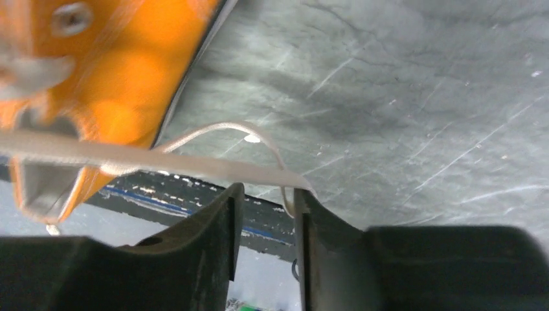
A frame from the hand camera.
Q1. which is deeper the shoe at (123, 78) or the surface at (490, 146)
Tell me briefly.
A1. Probably the surface at (490, 146).

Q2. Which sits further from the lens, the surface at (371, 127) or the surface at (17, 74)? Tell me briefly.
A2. The farther one is the surface at (371, 127).

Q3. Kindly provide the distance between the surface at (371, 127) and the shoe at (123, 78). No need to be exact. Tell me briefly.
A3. Straight line: 12 centimeters.

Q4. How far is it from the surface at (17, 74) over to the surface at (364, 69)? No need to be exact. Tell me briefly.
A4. The distance is about 12 centimeters.

